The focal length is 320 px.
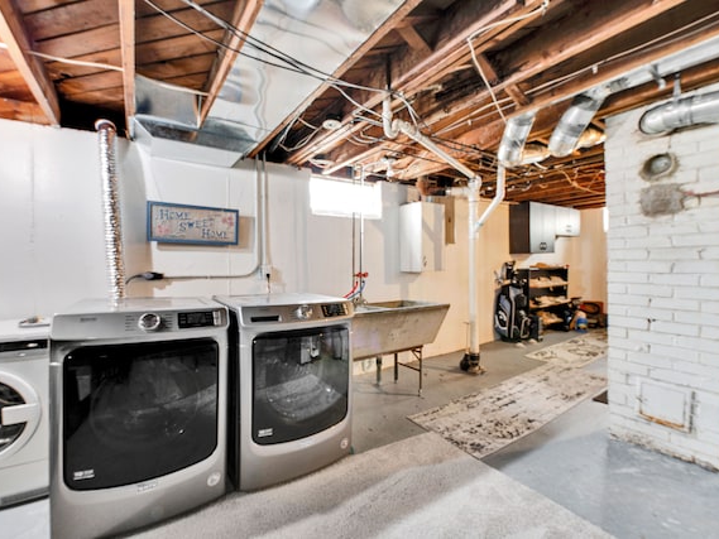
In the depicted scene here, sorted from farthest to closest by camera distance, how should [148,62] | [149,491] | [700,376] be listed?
[700,376], [148,62], [149,491]

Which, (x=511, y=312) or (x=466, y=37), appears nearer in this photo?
(x=466, y=37)

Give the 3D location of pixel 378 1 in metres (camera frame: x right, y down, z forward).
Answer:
(0.06, -0.98, 1.16)

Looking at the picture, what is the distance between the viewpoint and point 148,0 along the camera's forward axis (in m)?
1.24

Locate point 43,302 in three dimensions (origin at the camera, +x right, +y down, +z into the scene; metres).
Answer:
(-2.33, 0.24, 2.24)

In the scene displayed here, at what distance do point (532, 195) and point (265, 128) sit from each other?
4.91 metres

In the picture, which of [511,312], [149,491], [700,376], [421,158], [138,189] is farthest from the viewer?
[511,312]

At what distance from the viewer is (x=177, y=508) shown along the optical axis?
5.28 feet

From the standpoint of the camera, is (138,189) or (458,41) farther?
(138,189)

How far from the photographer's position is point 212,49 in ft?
5.74

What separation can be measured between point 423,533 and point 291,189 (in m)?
2.95

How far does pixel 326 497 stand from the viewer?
1.82 metres

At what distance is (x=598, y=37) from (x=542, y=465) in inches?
98.3

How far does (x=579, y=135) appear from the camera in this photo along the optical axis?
2.41 metres

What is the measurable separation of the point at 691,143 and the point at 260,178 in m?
3.29

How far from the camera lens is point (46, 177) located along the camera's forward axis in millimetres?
2234

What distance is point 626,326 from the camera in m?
2.45

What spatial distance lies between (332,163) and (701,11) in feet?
8.82

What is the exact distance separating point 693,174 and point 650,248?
0.51 m

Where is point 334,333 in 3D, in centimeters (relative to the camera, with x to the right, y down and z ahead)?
(-17, 43, 209)

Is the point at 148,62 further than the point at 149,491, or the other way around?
the point at 148,62

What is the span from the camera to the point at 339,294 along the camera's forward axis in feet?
12.1

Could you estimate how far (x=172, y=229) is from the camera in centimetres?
262
